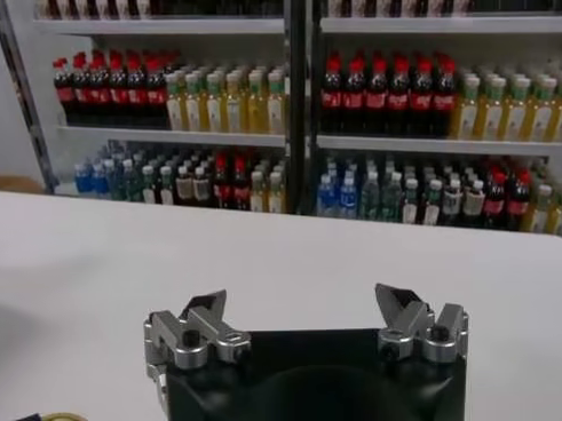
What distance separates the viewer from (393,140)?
1.218 meters

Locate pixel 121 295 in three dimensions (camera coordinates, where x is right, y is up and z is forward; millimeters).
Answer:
(-187, -101, 452)

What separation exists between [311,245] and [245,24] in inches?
36.22

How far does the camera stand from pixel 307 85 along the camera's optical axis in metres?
1.148

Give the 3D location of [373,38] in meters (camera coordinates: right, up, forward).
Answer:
(0.344, 0.637, 1.397)

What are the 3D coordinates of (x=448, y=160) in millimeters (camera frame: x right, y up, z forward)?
(646, 192, 1443)

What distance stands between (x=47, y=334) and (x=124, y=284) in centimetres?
9.5

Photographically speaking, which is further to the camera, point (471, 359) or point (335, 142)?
point (335, 142)

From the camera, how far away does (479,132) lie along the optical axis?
1194 mm

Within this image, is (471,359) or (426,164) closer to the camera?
(471,359)

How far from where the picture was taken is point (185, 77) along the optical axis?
1.317 m

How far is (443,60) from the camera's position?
48.08 inches

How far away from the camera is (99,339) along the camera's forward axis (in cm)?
39.1

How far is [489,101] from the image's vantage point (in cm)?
115.1

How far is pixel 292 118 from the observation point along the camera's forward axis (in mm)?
1185

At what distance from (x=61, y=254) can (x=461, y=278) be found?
21.07 inches

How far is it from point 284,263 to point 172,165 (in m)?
1.119

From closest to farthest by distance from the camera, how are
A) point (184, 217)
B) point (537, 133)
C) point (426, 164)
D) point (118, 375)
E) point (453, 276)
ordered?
point (118, 375), point (453, 276), point (184, 217), point (537, 133), point (426, 164)

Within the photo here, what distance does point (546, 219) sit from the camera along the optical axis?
48.73 inches

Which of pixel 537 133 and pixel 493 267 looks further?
pixel 537 133

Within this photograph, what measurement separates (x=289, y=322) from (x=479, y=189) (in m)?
1.082

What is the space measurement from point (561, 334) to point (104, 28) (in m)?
1.458

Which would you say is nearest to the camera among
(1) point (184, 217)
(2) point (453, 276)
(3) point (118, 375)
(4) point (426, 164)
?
(3) point (118, 375)
